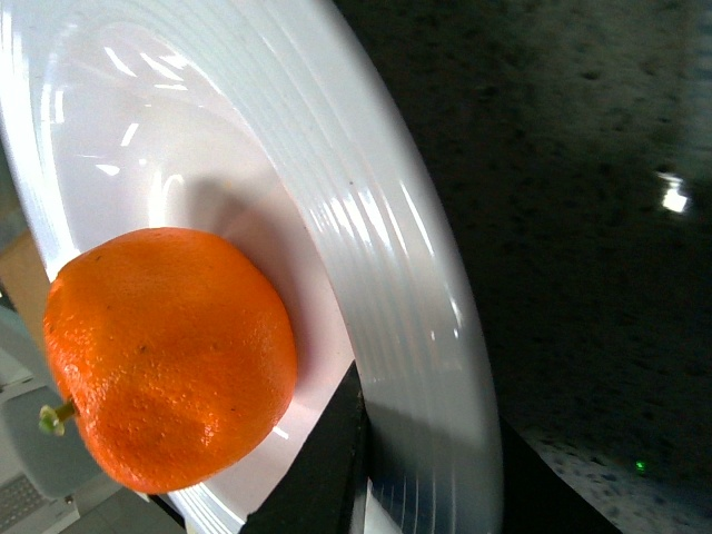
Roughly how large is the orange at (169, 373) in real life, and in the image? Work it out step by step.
Physical size ≈ 7.2 cm
Edge pixels: (166, 492), (173, 228)
Size in the image = √((173 - 166)² + (492 - 228)²) = 264 px
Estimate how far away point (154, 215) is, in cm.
16.0
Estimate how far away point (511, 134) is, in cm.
7.9
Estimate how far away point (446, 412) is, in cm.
6.5
